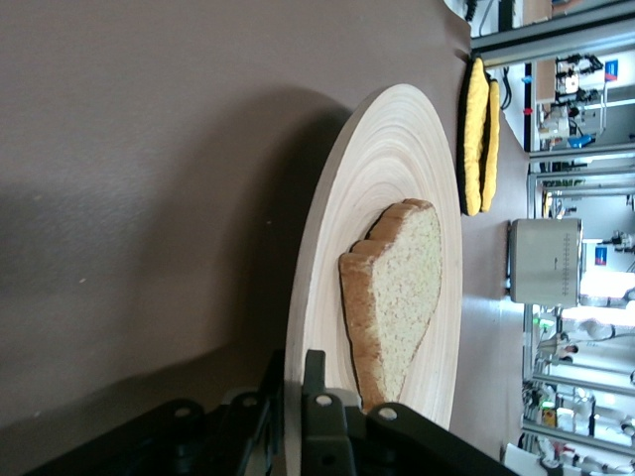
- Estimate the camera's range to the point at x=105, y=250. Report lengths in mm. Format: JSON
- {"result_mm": 130}
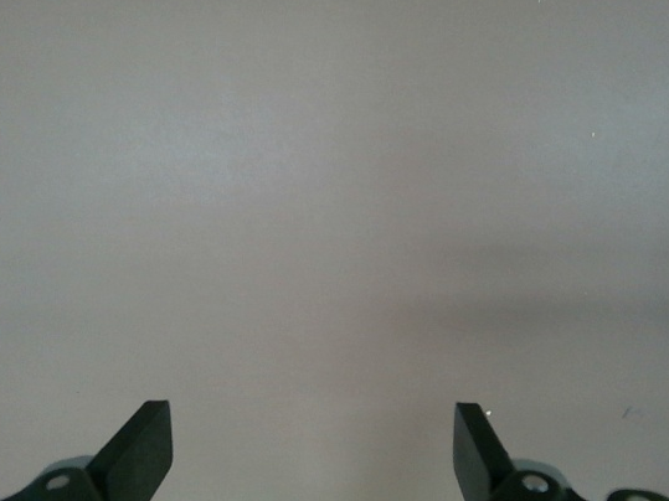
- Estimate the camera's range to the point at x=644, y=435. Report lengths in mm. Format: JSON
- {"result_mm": 652}
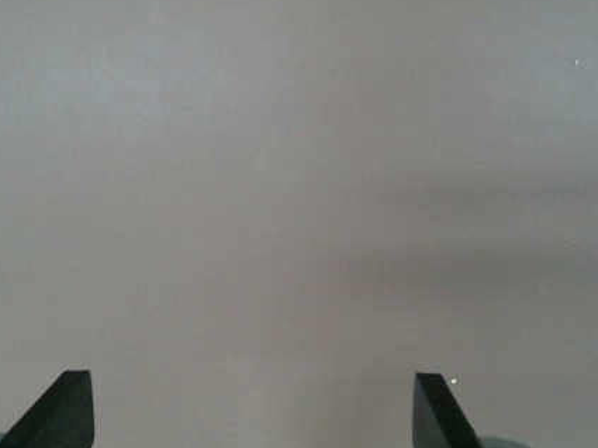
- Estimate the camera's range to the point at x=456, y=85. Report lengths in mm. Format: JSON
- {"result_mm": 609}
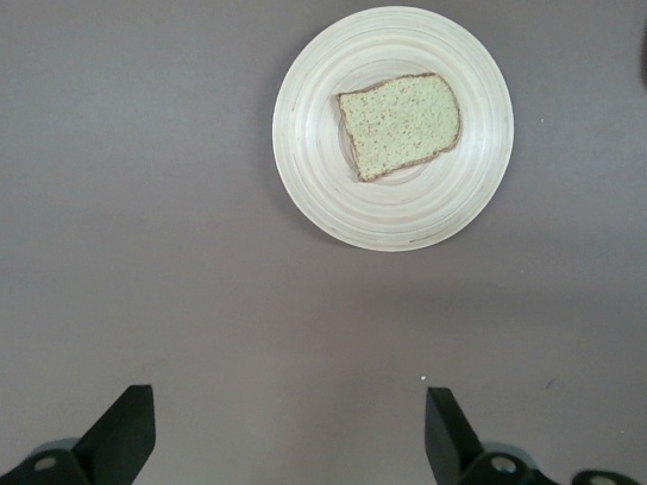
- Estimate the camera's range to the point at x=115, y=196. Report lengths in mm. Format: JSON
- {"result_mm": 629}
